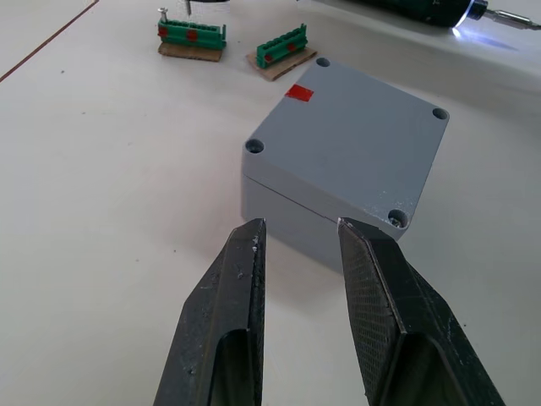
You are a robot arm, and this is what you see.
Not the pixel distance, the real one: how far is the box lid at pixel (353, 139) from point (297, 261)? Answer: 2.5 in
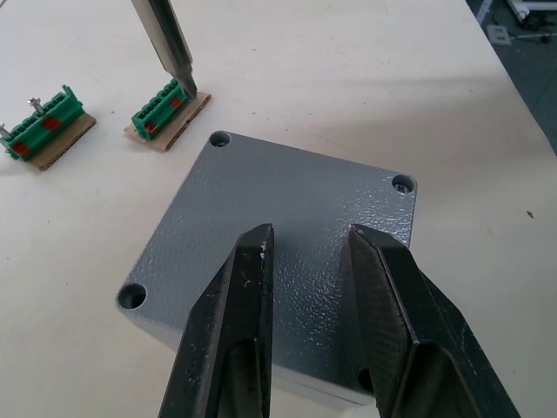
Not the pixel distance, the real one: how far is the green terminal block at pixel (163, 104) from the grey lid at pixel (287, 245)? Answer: 4.9 in
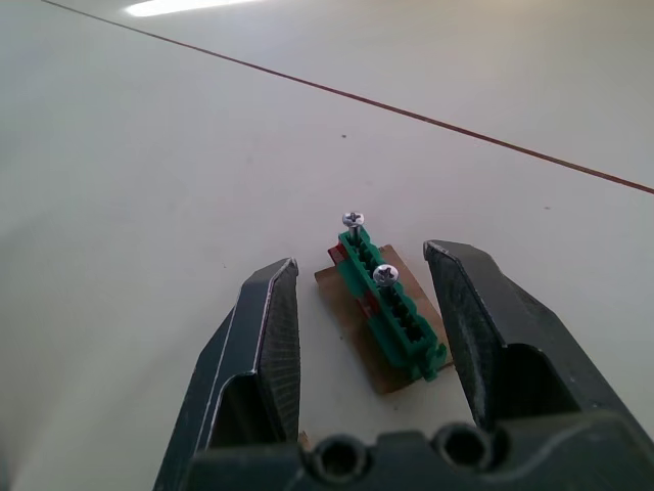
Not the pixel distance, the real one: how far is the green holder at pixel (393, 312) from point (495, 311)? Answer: 1.7 in
